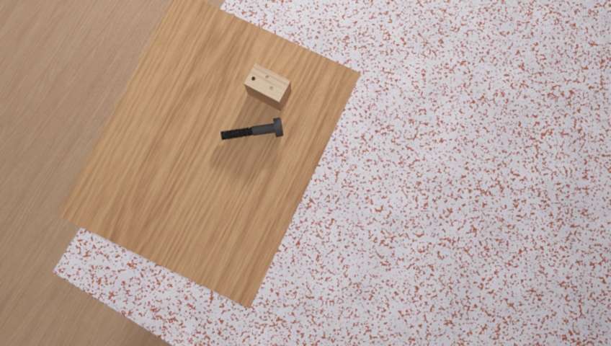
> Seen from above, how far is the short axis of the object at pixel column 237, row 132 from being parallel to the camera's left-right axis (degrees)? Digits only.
78
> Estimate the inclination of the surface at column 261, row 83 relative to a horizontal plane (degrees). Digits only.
0
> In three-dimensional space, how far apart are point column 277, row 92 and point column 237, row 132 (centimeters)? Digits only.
9
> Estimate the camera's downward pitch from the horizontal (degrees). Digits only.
83
